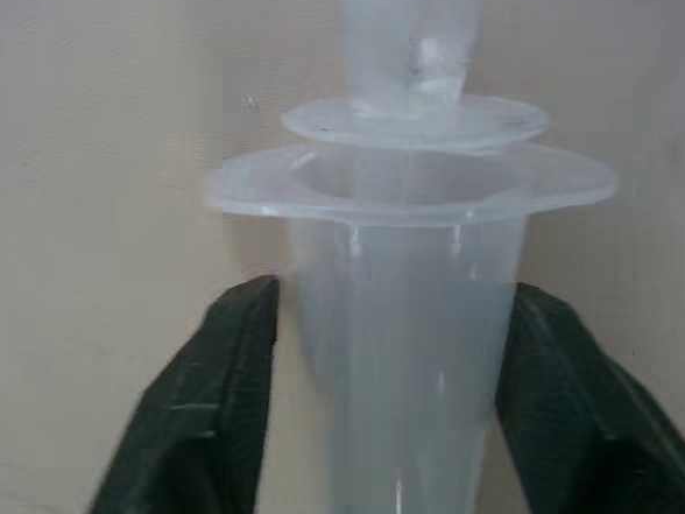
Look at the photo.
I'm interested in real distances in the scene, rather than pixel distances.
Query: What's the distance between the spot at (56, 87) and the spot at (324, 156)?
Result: 60 millimetres
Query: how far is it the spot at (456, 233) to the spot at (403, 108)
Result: 25 millimetres
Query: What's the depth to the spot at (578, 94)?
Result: 81 millimetres
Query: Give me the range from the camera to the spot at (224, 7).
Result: 88 millimetres
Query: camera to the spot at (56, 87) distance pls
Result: 96 millimetres
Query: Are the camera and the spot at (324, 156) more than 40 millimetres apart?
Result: yes
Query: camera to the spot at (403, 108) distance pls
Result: 80 millimetres
